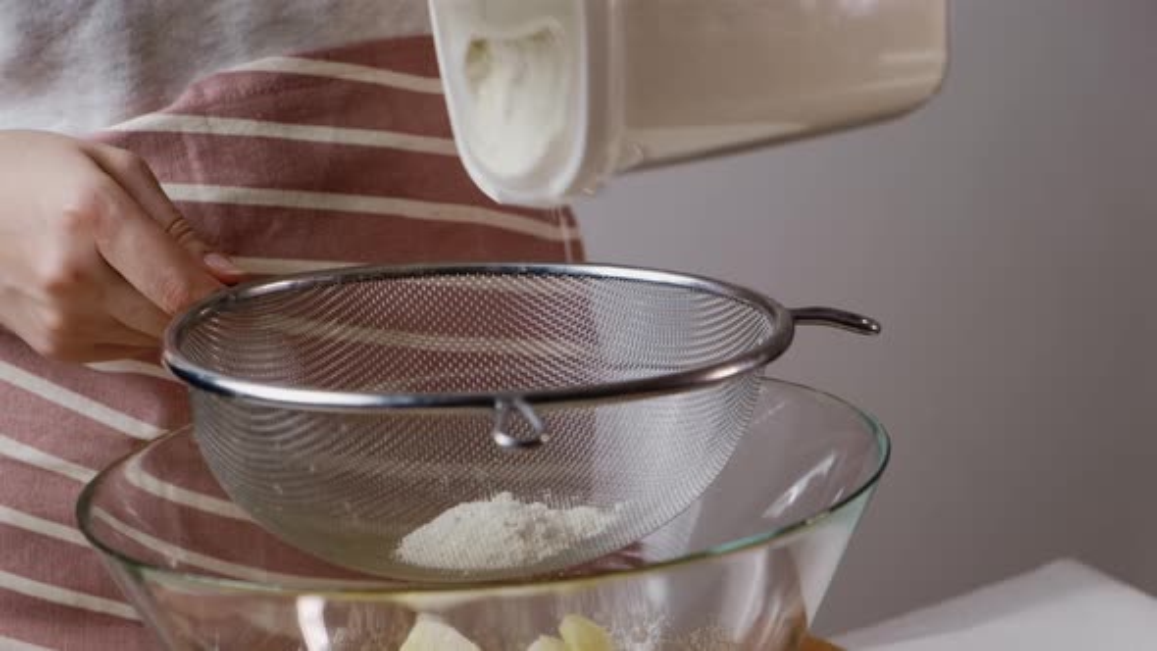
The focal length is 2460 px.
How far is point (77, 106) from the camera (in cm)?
99.5
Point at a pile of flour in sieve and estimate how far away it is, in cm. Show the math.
Pixel: (501, 534)
Opposite edges: (397, 550), (618, 516)
Size in pixels = √((618 − 397)² + (550 − 516)²) = 224 px
Actual size ≈ 7.5 cm
Depth = focal length × actual size / size in pixels = 2460 × 7.5 / 224 = 82.4 cm
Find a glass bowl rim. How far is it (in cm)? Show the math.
Pixel: (495, 589)
Opposite edges: (95, 548), (877, 483)
Size in pixels = √((877 − 95)² + (548 − 483)²) = 785 px
Actual size ≈ 22.6 cm
Depth = focal length × actual size / size in pixels = 2460 × 22.6 / 785 = 70.8 cm
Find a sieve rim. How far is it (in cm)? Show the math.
Pixel: (473, 399)
Opposite edges: (161, 357), (791, 334)
Size in pixels = √((791 − 161)² + (357 − 334)²) = 630 px
Actual size ≈ 20.1 cm
Depth = focal length × actual size / size in pixels = 2460 × 20.1 / 630 = 78.5 cm
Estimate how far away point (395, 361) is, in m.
0.950
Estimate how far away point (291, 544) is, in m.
0.839
